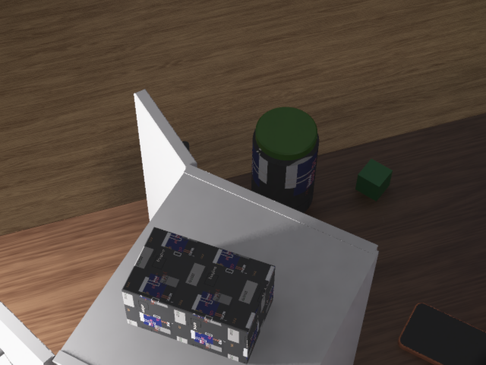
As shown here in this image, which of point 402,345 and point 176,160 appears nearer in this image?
point 176,160

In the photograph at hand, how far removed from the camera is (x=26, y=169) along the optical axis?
2.534 meters

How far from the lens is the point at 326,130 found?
262.0 centimetres

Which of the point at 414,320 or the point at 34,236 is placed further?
the point at 34,236

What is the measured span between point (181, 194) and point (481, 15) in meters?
2.084

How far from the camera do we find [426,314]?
4.044 ft

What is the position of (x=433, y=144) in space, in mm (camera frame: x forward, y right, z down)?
(1402, 272, -54)

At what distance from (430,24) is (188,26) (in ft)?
2.313

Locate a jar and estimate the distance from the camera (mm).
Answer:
(285, 157), 1212 mm

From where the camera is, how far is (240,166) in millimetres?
2546

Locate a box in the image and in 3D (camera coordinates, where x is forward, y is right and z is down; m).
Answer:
(199, 294), at (0.864, -0.038, 0.099)

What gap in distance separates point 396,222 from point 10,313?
0.589 m

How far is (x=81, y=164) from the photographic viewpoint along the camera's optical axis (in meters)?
2.546

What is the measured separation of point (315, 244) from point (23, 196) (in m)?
1.639

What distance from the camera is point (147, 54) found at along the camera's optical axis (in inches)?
109.32

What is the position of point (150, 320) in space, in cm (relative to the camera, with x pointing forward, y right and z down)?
(89.4, -8.4, 12.6)

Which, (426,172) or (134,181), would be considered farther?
(134,181)

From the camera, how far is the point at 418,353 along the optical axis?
3.943 feet

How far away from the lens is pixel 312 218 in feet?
3.243
